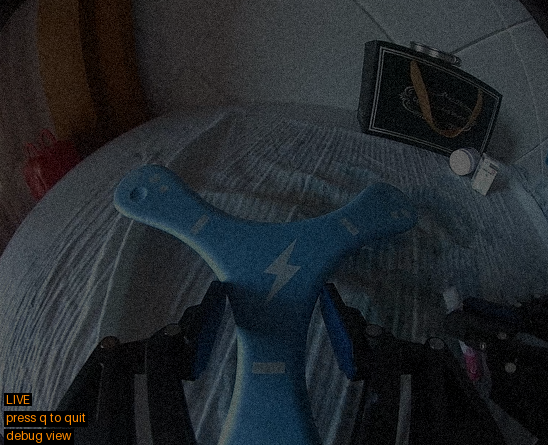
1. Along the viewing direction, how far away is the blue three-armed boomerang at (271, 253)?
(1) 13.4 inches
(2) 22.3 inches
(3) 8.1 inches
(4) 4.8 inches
(4)
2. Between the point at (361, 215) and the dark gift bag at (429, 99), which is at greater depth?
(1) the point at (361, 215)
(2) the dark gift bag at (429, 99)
(2)
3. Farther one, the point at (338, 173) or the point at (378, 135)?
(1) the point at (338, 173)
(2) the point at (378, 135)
(2)
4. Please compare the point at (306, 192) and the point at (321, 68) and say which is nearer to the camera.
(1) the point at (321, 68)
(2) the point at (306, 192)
(2)
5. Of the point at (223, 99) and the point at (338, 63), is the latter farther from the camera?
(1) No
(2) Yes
(1)
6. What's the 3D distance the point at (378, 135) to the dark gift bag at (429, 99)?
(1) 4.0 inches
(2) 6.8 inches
(1)
